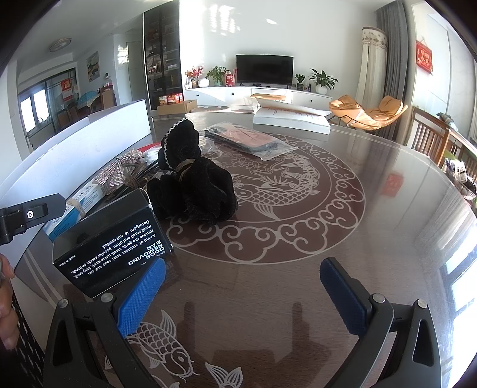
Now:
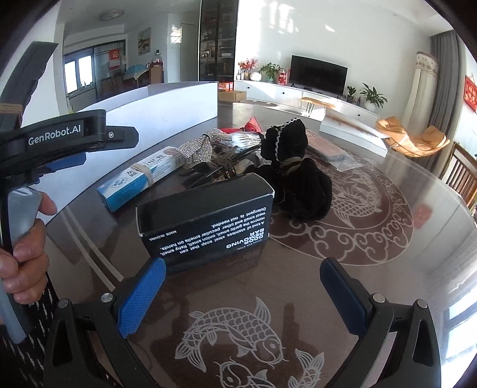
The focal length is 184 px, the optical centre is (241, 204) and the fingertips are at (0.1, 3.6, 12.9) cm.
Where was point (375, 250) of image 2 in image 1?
[308, 240]
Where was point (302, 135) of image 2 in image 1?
[186, 137]
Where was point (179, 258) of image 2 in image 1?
[91, 280]
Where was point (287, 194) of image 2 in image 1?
[186, 200]
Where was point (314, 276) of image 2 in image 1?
[223, 283]
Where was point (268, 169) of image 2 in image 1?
[169, 178]
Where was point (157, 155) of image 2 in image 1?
[87, 187]
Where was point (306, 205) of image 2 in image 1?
[203, 208]
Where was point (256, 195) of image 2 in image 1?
[133, 211]
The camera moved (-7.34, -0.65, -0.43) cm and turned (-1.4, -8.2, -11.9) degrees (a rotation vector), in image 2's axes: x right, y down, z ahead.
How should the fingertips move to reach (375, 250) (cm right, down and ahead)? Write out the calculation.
Match in image 1: (308, 240)
Lens distortion: too large to triangulate
Depth ~ 16.7 cm
Right of the camera ~ 15.6 cm
Down from the camera ~ 5.3 cm
Offset = (right, down, depth) - fingertips = (15.6, 5.3, 16.7) - (0.1, 3.6, 12.9) = (15.5, 1.7, 3.8) cm
Between the fingers? no
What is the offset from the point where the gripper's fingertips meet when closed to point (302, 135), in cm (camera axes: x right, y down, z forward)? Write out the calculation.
Match in image 1: (186, 137)
Lens distortion: too large to triangulate
Depth ~ 17.0 cm
Right of the camera ~ 6.2 cm
Down from the camera ~ -7.0 cm
Offset = (right, down, depth) - fingertips = (6.2, -7.0, 17.0) - (0.1, 3.6, 12.9) = (6.1, -10.6, 4.1) cm
Between the fingers? no
